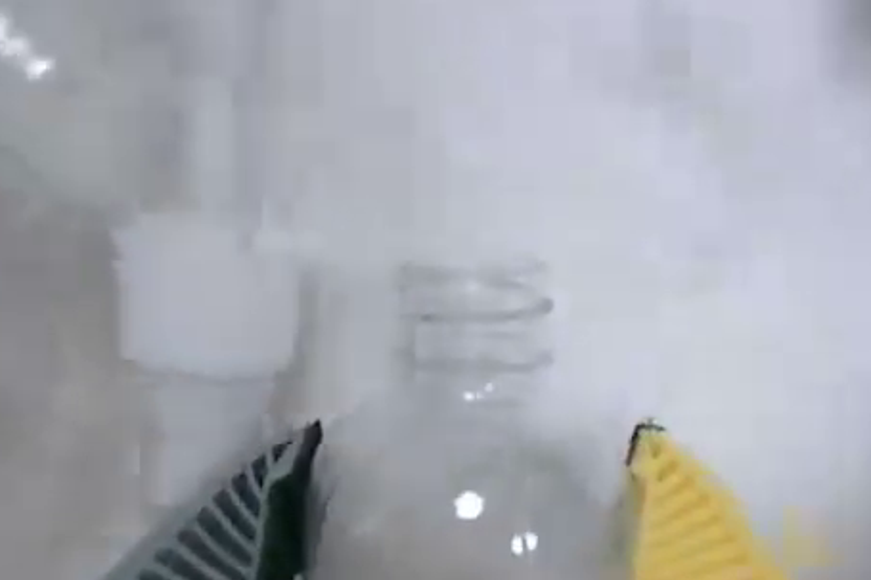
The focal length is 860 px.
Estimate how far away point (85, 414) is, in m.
0.124
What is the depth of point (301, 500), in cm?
11.3
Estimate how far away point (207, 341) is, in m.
0.123
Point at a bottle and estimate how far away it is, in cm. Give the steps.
Position in the image: (464, 569)
Edges: (312, 522), (615, 522)
Size in pixels = 615 - 312 = 303 px
Real size ≈ 3.9 cm
Depth = focal length · real size / size in pixels = 860 · 3.9 / 303 = 11.1 cm
